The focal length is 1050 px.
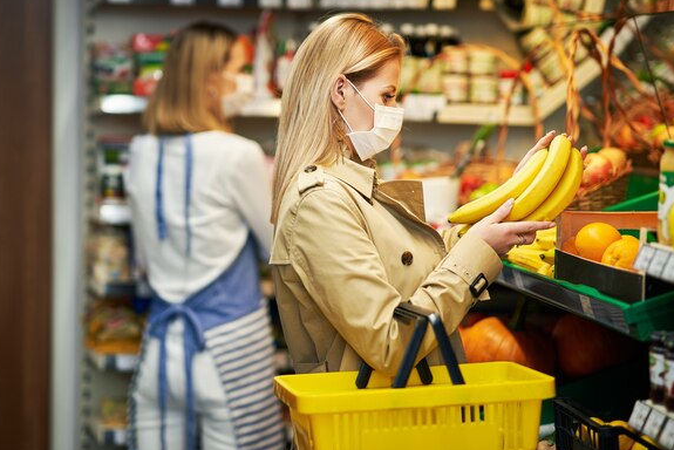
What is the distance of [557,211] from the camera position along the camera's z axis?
7.78ft

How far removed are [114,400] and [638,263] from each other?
139 inches

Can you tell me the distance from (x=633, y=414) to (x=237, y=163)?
225cm

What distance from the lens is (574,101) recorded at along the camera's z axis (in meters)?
2.75

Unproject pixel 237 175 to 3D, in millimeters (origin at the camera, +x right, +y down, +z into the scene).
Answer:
(-366, -183, 3851)

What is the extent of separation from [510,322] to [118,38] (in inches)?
108

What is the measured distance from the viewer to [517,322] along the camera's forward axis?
9.75 ft

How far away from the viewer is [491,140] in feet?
15.8

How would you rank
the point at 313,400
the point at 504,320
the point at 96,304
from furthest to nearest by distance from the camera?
the point at 96,304 > the point at 504,320 > the point at 313,400

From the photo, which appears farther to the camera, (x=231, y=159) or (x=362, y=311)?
(x=231, y=159)

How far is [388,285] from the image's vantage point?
2.08 metres

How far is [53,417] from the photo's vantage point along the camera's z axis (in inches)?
203

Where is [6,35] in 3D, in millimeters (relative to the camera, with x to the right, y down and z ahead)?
(-1579, -904, 4994)

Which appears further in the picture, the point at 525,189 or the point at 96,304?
the point at 96,304

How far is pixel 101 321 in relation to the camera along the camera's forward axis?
4738mm

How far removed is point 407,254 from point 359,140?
29 centimetres

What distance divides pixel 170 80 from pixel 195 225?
0.58 meters

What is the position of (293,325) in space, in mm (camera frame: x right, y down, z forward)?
(-94, 217, 2276)

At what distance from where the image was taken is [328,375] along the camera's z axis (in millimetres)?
2113

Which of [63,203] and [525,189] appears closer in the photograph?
[525,189]

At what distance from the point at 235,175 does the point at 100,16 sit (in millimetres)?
1544

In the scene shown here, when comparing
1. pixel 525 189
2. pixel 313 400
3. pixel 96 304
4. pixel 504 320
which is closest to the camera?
pixel 313 400

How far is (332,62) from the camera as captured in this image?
90.4 inches
